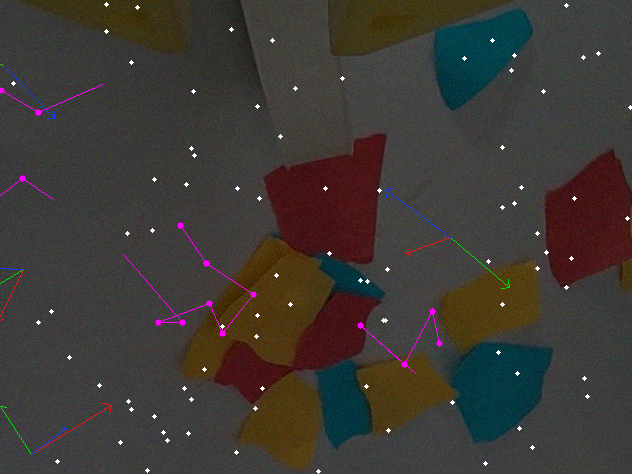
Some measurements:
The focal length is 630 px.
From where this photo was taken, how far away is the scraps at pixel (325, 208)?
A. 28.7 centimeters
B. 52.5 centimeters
A
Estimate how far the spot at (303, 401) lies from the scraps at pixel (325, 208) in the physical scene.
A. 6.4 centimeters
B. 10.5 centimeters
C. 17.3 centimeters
B
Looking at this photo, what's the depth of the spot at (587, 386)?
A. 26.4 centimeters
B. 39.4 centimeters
B
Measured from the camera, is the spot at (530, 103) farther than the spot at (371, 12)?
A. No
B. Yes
B
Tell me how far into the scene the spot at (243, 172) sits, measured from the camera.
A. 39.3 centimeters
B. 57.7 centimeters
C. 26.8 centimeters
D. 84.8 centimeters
C
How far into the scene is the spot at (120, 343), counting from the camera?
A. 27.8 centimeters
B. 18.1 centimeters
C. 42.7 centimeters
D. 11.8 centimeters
A
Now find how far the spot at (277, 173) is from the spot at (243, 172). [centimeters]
1.5 centimeters
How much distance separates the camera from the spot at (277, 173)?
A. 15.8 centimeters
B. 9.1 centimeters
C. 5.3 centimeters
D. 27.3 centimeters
D
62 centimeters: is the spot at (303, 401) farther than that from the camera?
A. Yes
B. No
B
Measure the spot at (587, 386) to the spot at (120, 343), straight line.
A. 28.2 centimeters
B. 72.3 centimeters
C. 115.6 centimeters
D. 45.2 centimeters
A
